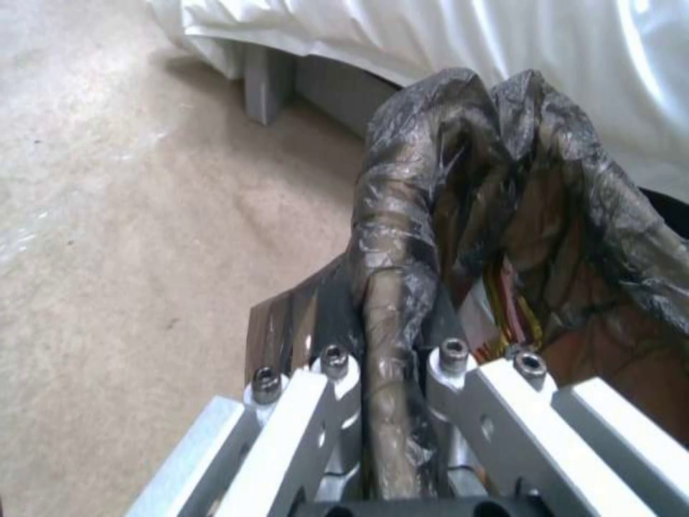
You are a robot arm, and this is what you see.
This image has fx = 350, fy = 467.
| the spot at (x=639, y=42) or the spot at (x=19, y=126) in front | The spot at (x=639, y=42). |
| the spot at (x=130, y=230) z-depth | 597 mm. |
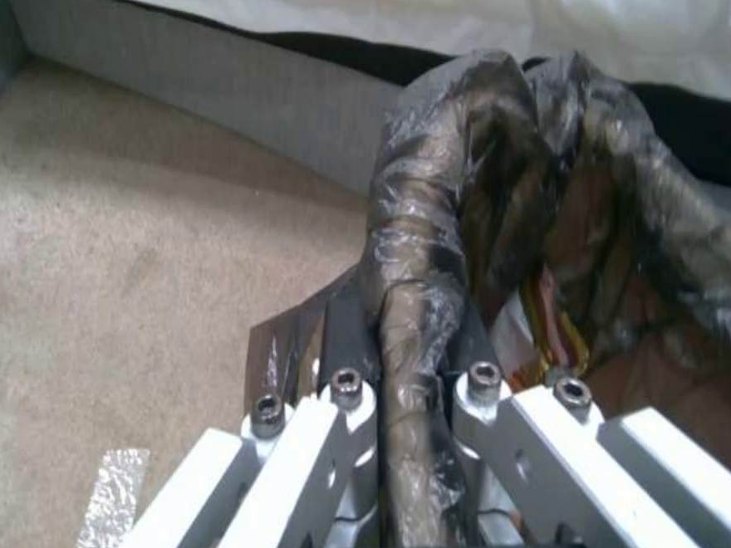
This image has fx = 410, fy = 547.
| the spot at (x=358, y=66) or the spot at (x=66, y=70) in front | The spot at (x=358, y=66). |
| the spot at (x=581, y=36) z-depth | 446 mm. |
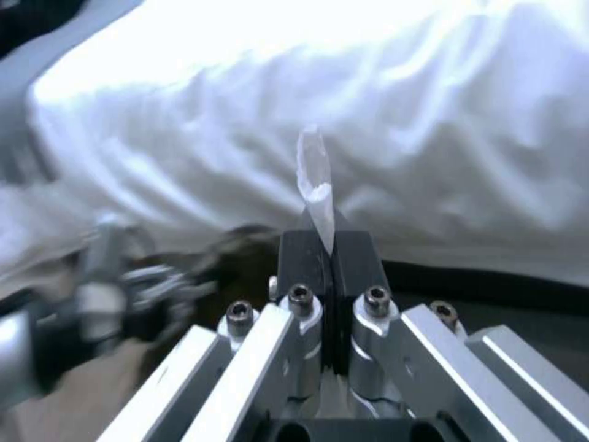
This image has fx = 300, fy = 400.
| the spot at (x=489, y=108) or the spot at (x=471, y=231) in front | The spot at (x=489, y=108). |
| the spot at (x=343, y=170) z-depth | 352 mm. |
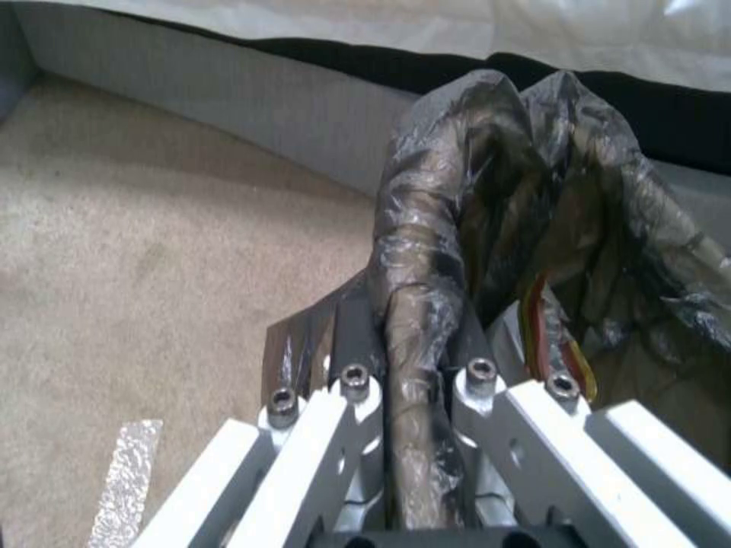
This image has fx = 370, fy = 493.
| the spot at (x=383, y=75) z-depth | 598 mm. |
